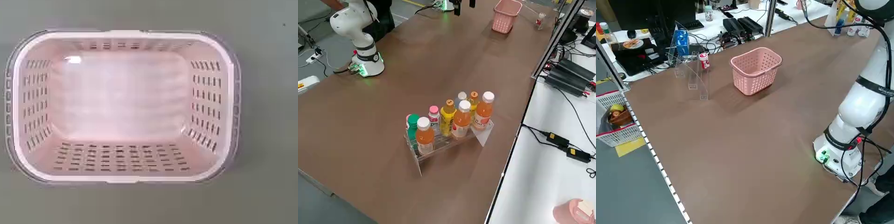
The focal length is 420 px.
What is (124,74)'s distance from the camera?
0.70 m

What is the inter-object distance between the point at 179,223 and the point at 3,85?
1.275 feet

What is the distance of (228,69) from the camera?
0.54 m

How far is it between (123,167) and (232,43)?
0.29 meters

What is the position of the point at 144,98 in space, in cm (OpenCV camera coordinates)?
(-0.9, -2.4, 70.4)

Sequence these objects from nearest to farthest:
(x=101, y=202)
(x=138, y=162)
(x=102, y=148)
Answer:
(x=138, y=162), (x=102, y=148), (x=101, y=202)

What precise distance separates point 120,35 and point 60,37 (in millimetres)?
76

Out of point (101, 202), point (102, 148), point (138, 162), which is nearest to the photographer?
point (138, 162)

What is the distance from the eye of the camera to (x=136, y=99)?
27.69 inches

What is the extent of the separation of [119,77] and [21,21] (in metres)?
0.19

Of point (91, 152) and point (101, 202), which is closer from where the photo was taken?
point (91, 152)

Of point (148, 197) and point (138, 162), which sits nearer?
point (138, 162)

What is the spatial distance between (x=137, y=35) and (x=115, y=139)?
23.4cm

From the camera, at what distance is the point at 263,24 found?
714 millimetres

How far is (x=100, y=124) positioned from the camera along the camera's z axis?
70.2 centimetres

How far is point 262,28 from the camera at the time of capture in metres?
0.71

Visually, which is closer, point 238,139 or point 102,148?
point 102,148

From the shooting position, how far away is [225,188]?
0.74 meters

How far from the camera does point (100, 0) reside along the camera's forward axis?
682 millimetres

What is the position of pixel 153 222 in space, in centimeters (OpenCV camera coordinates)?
(0.7, 19.5, 73.9)

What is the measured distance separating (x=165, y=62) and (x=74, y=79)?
0.15m

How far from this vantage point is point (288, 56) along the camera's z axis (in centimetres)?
72.6

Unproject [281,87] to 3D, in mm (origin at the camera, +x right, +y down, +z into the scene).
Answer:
(225, -42, 731)
